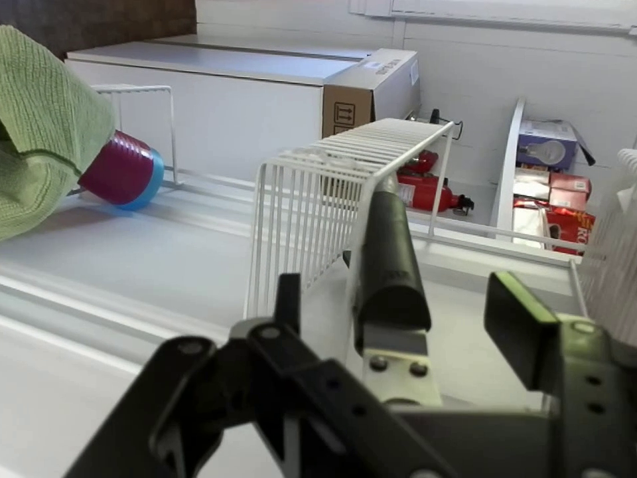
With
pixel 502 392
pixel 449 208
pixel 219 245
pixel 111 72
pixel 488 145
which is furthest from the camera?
pixel 488 145

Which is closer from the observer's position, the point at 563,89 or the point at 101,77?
the point at 101,77

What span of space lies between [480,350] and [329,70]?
0.92 metres

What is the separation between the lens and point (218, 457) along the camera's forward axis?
21.1 centimetres

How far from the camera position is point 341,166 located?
0.738ft

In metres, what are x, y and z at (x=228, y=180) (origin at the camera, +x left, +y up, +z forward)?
(0.101, 0.065, 0.546)

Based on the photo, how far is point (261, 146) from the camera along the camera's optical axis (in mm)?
1117

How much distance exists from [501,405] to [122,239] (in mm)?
329

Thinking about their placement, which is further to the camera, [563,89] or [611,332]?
[563,89]

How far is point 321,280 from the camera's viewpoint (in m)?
0.39

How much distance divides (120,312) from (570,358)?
0.27 metres

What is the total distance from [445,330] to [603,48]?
135.0cm

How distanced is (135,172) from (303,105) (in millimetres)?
622

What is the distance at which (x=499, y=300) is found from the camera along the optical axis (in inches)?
6.23

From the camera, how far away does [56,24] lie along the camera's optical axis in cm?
121.0

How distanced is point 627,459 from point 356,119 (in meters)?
0.99

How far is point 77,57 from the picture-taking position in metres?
1.20

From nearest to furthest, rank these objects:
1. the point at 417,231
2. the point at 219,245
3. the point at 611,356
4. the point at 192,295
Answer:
the point at 611,356 < the point at 192,295 < the point at 219,245 < the point at 417,231

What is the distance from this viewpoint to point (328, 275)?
0.40 meters

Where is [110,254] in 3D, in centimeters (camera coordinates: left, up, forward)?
(17.1, -1.3, 39.7)

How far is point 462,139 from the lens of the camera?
154.2cm

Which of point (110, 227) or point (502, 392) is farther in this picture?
point (110, 227)

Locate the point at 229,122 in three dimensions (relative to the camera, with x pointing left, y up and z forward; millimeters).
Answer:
(204, 268, 1115)
